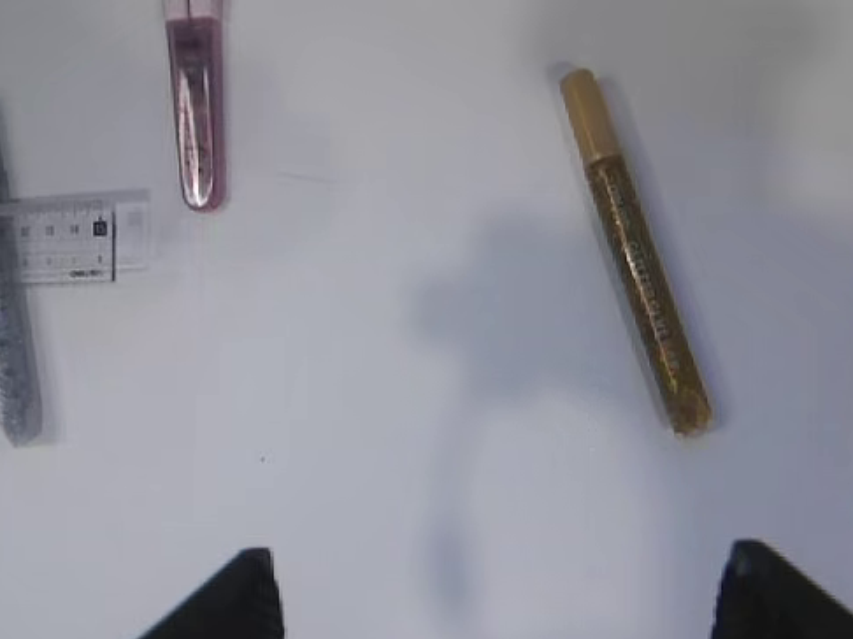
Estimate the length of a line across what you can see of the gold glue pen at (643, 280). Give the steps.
Real size ≈ 12.9 cm
Edges: (572, 73), (696, 433)
Size in the image = √((696 − 572)² + (433 − 73)²) = 381 px
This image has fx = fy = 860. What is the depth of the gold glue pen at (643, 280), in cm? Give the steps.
Distance = focal length × real size ÷ size in the image = 860 × 12.9 ÷ 381 = 29.1 cm
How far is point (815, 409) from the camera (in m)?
0.29
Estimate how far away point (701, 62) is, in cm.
30.1
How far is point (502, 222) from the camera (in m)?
0.31
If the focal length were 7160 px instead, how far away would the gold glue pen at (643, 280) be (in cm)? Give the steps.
Distance = focal length × real size ÷ size in the image = 7160 × 12.9 ÷ 381 = 242.4 cm
